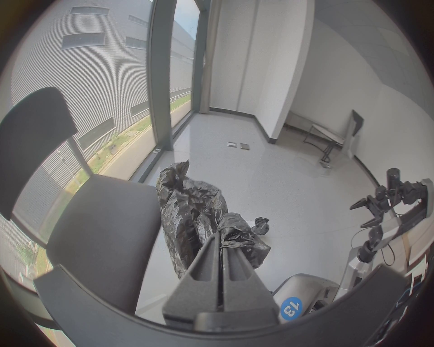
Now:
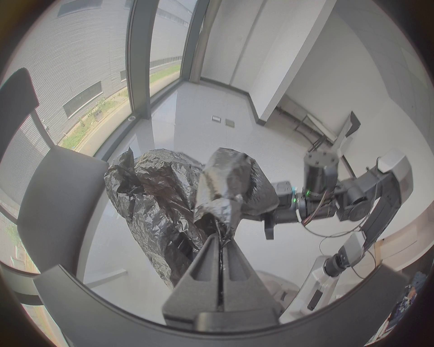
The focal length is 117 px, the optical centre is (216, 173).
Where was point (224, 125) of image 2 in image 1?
[240, 149]
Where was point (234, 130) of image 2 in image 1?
[250, 152]
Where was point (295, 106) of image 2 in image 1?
[299, 119]
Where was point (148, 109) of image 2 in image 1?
[171, 141]
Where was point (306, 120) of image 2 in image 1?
[313, 129]
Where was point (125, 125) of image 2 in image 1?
[151, 157]
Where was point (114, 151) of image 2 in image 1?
[143, 180]
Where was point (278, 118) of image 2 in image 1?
[286, 134]
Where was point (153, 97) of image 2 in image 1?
[174, 129]
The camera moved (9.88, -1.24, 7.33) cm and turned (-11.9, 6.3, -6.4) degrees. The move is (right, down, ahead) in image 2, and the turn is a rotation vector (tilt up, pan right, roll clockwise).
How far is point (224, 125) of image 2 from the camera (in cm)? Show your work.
Match in image 1: (240, 149)
Lens distortion: small
Corrected for the turn = (240, 149) rotated by (11.9, -6.3, 6.4) degrees = (232, 125)
Parallax in x = 232 - 224 = 8 px, too small to triangulate
Depth: about 130.8 cm
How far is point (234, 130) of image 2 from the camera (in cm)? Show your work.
Match in image 1: (250, 152)
Lens distortion: small
Corrected for the turn = (250, 152) rotated by (11.9, -6.3, 6.4) degrees = (241, 130)
Parallax in x = 241 - 234 = 7 px, too small to triangulate
Depth: about 130.0 cm
